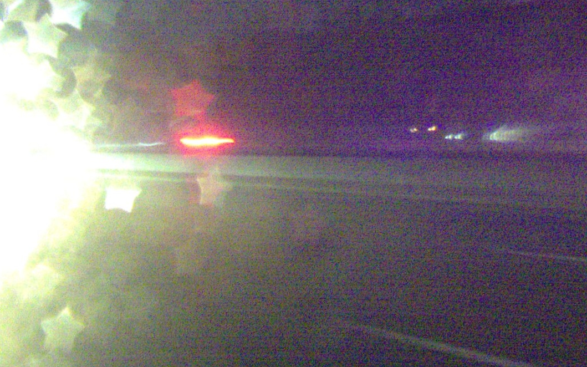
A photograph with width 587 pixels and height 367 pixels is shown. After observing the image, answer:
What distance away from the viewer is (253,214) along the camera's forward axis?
11.0 meters

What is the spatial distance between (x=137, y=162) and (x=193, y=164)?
117 inches

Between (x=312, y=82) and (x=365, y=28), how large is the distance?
10.6m

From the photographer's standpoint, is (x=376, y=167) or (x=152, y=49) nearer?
(x=376, y=167)

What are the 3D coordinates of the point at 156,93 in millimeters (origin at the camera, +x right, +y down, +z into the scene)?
(-17020, -10737, 66538)

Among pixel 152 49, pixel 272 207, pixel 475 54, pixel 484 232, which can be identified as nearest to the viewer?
pixel 484 232

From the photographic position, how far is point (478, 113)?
3948 cm

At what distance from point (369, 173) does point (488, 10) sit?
36731 mm

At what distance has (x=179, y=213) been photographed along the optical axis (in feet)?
36.1

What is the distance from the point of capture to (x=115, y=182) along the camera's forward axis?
744 inches

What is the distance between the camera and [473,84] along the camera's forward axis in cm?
4367

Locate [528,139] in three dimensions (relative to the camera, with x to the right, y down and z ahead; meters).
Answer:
(13.97, -2.61, 34.83)

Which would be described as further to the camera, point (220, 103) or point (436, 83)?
point (220, 103)

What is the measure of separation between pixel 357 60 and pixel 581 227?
36.8 metres

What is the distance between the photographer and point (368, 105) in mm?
45102

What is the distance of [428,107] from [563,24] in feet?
35.7

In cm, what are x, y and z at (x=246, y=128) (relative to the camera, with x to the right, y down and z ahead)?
(-441, -498, 5148)

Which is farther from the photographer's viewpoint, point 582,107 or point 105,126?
point 105,126

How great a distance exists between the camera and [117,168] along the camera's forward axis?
20.6 metres

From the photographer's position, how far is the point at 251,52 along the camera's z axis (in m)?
55.6

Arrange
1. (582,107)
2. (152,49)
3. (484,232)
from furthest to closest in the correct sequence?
(152,49)
(582,107)
(484,232)

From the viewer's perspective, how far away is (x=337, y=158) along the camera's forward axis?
17.1 metres

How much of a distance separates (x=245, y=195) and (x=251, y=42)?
143 ft
